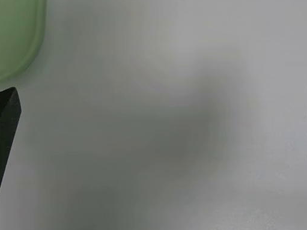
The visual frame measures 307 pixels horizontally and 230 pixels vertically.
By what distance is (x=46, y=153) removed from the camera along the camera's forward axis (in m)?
0.23

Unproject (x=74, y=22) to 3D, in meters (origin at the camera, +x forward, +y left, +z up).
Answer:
(0.238, 0.049, 0.057)

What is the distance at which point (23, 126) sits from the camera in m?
0.23

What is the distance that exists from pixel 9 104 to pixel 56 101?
12.9 cm

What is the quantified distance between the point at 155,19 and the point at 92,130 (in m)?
0.08

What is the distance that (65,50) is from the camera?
9.33 inches

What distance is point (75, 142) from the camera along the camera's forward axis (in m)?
0.23

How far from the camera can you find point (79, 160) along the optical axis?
0.23m

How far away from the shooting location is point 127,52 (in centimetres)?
23.4

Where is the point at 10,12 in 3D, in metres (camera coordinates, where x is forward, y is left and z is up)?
(0.240, 0.089, 0.064)

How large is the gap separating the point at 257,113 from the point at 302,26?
0.06 metres

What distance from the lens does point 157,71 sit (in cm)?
23.2

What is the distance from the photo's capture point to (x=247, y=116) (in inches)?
8.91

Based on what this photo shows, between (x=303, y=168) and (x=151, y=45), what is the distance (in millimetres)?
112

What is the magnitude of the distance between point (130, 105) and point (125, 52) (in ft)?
0.10

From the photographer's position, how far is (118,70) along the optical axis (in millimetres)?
234

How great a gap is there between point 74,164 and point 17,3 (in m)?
0.11

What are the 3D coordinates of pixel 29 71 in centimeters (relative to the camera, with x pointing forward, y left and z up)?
(23.7, 7.7, 2.7)
